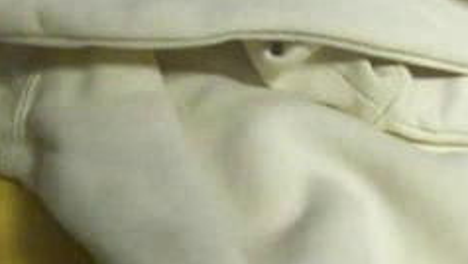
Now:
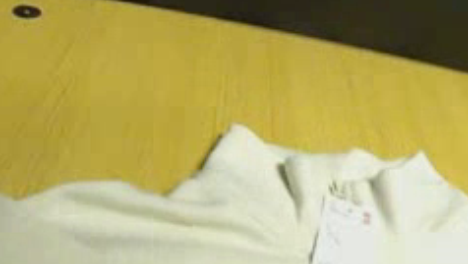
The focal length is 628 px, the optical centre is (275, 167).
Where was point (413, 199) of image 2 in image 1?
out of view
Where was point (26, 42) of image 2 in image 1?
out of view
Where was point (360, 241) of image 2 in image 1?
out of view
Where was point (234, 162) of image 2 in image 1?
out of view
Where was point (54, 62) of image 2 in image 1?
out of view
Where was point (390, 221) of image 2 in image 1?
out of view
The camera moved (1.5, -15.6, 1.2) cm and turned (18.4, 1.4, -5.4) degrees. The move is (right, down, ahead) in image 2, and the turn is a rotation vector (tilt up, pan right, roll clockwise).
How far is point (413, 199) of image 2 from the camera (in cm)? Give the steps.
Same point in image 1: out of view, so can't triangulate
Estimated depth ≈ 43.3 cm
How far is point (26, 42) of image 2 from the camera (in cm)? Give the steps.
Same point in image 1: out of view, so can't triangulate
Estimated depth ≈ 50.8 cm
